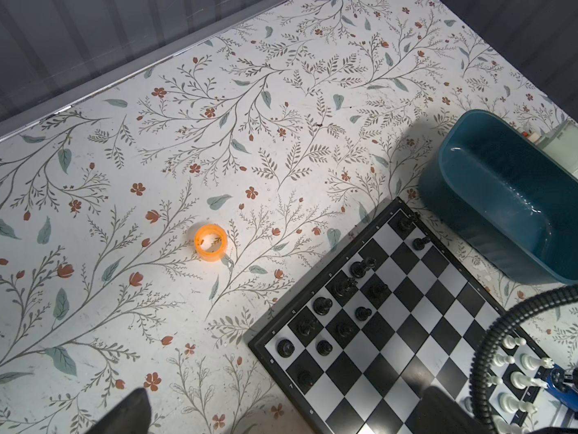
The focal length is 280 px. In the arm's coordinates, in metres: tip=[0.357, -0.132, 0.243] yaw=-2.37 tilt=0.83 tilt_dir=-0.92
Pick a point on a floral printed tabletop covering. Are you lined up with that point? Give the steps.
Floral printed tabletop covering: at (104, 170)
Where the gripper would land if lowered straight down: (254, 372)
Gap right in the picture ≈ -0.196 m
Gap up in the picture ≈ 0.220 m
Picture right, in the arm's axes = (cos(yaw), sin(yaw)) = (cos(-2.37), sin(-2.37)) = (-0.717, -0.697)
Picture up, in the arm's axes = (-sin(yaw), cos(yaw)) = (0.697, -0.717)
Move = gap right * picture right + gap up * picture up = -0.196 * (-0.717, -0.697) + 0.220 * (0.697, -0.717) = (0.294, -0.021) m
Goal = tip + move = (0.357, -0.132) + (0.294, -0.021) = (0.651, -0.153) m
Length of the move = sqrt(0.294^2 + (-0.021)^2) = 0.295 m
Lined up (within 0.02 m)? 0.295 >= 0.02, so no
